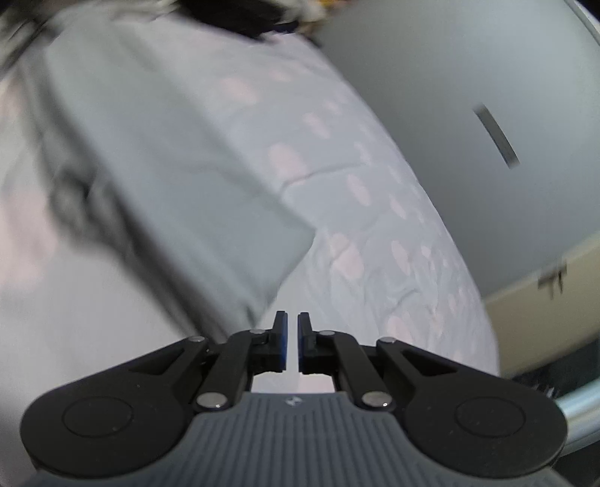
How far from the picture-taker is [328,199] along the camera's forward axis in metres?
0.403

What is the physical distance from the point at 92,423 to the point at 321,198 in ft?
1.235

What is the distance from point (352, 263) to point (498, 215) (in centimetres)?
169.3

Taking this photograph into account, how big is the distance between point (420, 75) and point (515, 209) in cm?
108.7

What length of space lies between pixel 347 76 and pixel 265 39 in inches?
53.80

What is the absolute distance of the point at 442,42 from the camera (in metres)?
1.270

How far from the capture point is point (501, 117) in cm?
127.6

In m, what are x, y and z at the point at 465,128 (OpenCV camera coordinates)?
(1.100, -0.792, 1.430)

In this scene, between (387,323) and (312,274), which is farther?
(387,323)

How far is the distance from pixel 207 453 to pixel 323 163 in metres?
0.449

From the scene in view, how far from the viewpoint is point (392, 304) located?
0.401m

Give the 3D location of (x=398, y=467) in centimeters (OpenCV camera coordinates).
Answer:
(1.8, 3.7, 3.5)

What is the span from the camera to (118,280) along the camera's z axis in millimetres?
160

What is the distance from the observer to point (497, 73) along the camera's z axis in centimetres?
117.1

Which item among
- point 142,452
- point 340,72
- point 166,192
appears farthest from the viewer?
point 340,72

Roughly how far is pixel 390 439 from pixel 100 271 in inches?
7.30

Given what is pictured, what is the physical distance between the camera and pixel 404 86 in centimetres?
152.2

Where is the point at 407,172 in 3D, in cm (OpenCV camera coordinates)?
(41.0, -28.8, 93.5)

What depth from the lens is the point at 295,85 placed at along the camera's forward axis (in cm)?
54.0

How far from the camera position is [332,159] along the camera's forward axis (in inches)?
18.87

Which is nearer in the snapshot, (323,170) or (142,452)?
(142,452)

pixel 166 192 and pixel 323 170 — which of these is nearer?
pixel 166 192

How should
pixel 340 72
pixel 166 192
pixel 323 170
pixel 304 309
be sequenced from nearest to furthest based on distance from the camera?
pixel 166 192
pixel 304 309
pixel 323 170
pixel 340 72
